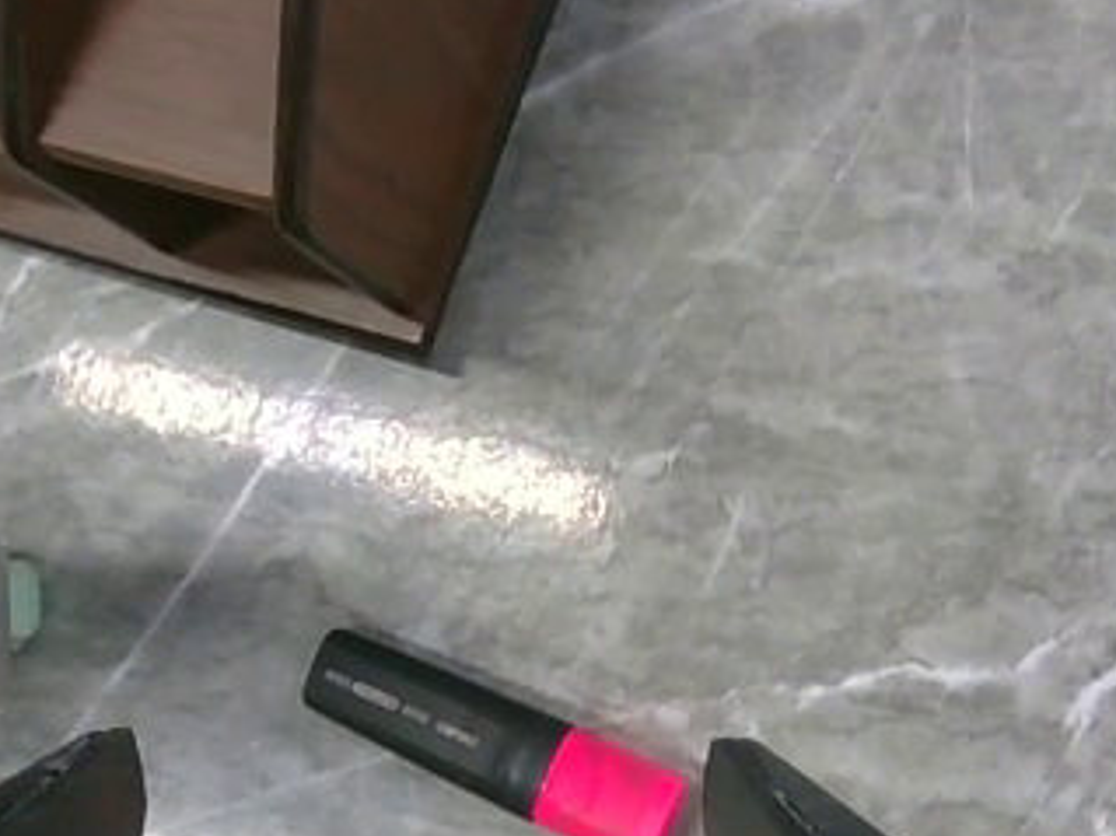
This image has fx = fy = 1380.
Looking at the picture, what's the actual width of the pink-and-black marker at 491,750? Around 2.7 centimeters, I'd say.
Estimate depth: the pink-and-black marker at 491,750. That's 35.5 centimeters.
